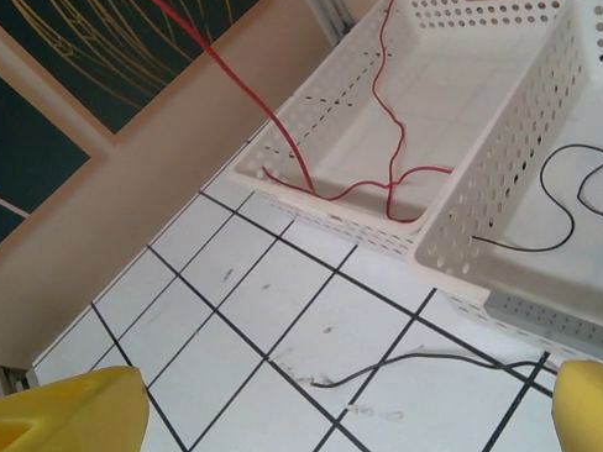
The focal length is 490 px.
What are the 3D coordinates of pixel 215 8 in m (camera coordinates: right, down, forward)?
(-0.125, -0.320, 0.713)

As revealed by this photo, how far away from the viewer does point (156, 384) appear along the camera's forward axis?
19.46 inches

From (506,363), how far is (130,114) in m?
0.58

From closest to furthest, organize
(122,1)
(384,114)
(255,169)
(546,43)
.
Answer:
(546,43)
(255,169)
(384,114)
(122,1)

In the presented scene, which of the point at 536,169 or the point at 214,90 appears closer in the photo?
the point at 536,169

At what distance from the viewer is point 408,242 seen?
36.4 centimetres

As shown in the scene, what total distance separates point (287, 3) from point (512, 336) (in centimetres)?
64.8

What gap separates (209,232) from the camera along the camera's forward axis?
2.017 feet

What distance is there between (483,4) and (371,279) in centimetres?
34.5

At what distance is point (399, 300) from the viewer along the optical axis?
0.40m

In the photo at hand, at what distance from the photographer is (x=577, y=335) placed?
0.754 feet

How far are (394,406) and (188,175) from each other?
52.0 centimetres

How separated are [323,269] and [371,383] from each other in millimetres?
131

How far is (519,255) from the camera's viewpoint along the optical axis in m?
0.36

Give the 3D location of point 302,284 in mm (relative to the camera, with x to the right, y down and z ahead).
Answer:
(1, 56, 472)

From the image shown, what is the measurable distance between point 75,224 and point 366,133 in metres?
0.42

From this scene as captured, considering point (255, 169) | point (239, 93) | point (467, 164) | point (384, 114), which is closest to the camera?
point (467, 164)

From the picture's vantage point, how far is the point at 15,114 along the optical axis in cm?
61.3

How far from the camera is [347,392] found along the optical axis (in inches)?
14.78

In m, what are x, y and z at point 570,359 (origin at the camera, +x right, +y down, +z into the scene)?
(0.166, 0.083, 0.291)

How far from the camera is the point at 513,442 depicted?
0.29 meters

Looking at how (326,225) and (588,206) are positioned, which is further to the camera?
(326,225)
